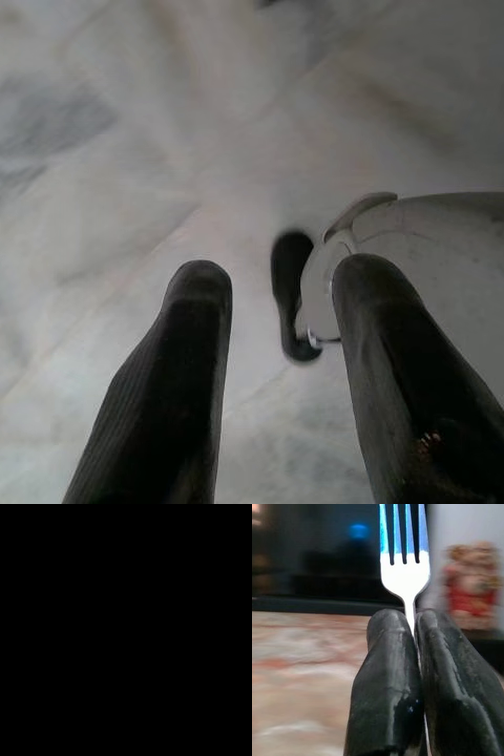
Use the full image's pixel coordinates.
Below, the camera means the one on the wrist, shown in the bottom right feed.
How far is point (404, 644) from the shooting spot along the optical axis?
73 millimetres

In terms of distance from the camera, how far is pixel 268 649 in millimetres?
504

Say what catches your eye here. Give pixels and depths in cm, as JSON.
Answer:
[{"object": "fork", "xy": [407, 577], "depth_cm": 11.6}]

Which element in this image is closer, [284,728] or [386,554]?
[386,554]

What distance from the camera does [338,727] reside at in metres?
0.304

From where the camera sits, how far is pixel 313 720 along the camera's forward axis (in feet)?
1.033

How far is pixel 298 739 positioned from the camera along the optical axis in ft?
0.929

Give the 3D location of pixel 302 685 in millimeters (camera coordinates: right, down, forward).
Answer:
(-116, 85, 388)

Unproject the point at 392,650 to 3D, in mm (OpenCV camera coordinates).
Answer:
(4, 5, 69)

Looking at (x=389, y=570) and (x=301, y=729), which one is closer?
(x=389, y=570)

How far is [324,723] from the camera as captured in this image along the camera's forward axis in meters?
0.310

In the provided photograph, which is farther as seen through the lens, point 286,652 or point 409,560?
point 286,652

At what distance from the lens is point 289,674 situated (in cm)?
41.6

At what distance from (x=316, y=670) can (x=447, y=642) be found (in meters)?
0.389

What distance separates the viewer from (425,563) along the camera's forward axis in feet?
0.384

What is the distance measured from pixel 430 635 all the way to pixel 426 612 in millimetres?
17

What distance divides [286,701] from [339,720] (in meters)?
0.086

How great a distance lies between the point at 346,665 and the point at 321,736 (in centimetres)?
17.5
